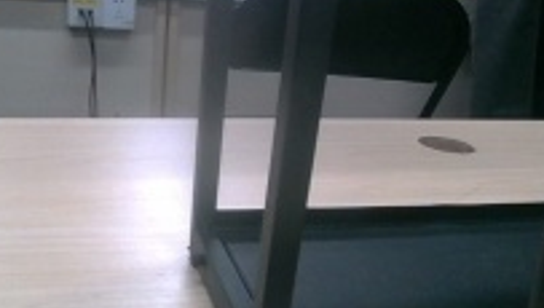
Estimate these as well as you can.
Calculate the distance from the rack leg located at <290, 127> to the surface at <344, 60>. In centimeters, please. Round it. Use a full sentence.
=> The direct distance between the rack leg located at <290, 127> and the surface at <344, 60> works out to 93 centimetres.
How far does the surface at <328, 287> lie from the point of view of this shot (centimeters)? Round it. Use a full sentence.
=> Along the camera's viewing axis, the surface at <328, 287> is 26 centimetres out.
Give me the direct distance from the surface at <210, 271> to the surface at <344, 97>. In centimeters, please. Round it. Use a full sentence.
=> Measured point to point, the surface at <210, 271> and the surface at <344, 97> are 154 centimetres apart.
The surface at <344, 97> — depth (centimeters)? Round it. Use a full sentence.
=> From the lens, the surface at <344, 97> is about 177 centimetres away.
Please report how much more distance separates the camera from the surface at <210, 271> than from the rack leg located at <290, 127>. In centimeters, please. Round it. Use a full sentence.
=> The depth gap between the rack leg located at <290, 127> and the farther surface at <210, 271> is 8 centimetres.
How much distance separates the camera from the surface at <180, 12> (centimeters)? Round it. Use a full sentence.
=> The scene depth at the surface at <180, 12> is 155 centimetres.
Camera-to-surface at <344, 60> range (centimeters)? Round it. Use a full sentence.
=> The surface at <344, 60> is at a depth of 109 centimetres.
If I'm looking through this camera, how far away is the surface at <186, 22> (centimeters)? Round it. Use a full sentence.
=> The surface at <186, 22> appears at a camera distance of 157 centimetres.
